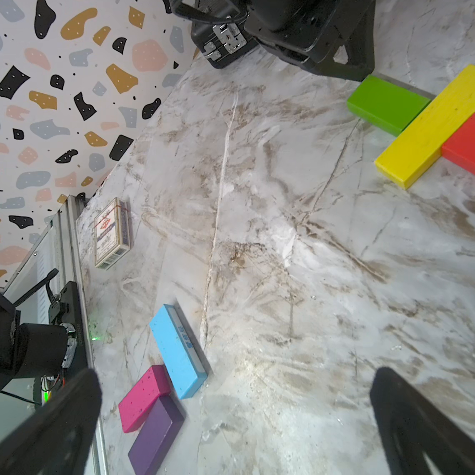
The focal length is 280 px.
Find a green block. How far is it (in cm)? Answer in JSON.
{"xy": [389, 106], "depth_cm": 22.7}
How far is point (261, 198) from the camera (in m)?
0.29
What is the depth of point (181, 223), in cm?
35.3
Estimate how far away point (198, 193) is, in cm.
35.3
